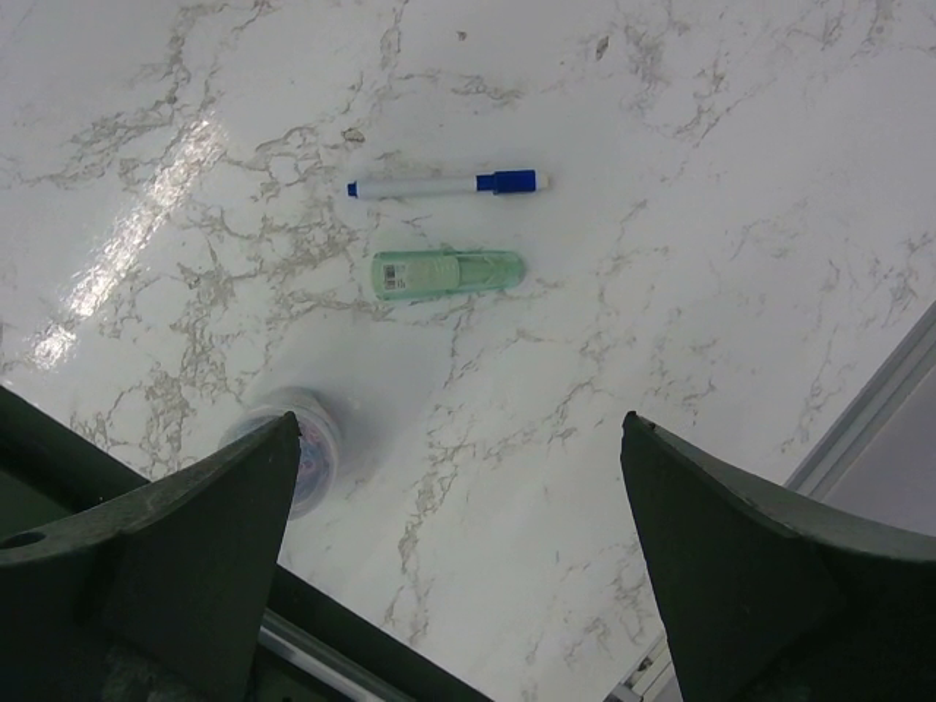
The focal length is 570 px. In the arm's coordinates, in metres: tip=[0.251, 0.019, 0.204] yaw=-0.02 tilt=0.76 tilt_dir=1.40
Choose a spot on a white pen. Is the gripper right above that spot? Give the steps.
White pen: at (505, 182)
Where the gripper would land: (414, 351)
Gap right in the image ≈ 0.051 m
Gap up in the image ≈ 0.096 m
Image right, in the arm's axes = (cos(yaw), sin(yaw)) = (cos(-0.02), sin(-0.02)) = (1.000, -0.020)
Image up, in the arm's axes = (-sin(yaw), cos(yaw)) = (0.020, 1.000)
Move = gap right * image right + gap up * image up = 0.051 * (1.000, -0.020) + 0.096 * (0.020, 1.000) = (0.053, 0.095) m
Goal = tip + move = (0.251, 0.019) + (0.053, 0.095) = (0.304, 0.114) m
Distance to move = sqrt(0.053^2 + 0.095^2) = 0.109 m
Lined up (within 0.02 m)? 0.109 >= 0.02, so no
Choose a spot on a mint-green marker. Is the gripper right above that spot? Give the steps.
Mint-green marker: at (401, 274)
Where the gripper would land: (414, 351)
Gap right in the image ≈ -0.008 m
Gap up in the image ≈ 0.045 m
Image right, in the arm's axes = (cos(yaw), sin(yaw)) = (cos(-0.02), sin(-0.02)) = (1.000, -0.020)
Image up, in the arm's axes = (-sin(yaw), cos(yaw)) = (0.020, 1.000)
Move = gap right * image right + gap up * image up = -0.008 * (1.000, -0.020) + 0.045 * (0.020, 1.000) = (-0.007, 0.045) m
Goal = tip + move = (0.251, 0.019) + (-0.007, 0.045) = (0.244, 0.064) m
Distance to move = sqrt((-0.007)^2 + 0.045^2) = 0.046 m
Lined up (within 0.02 m)? 0.046 >= 0.02, so no
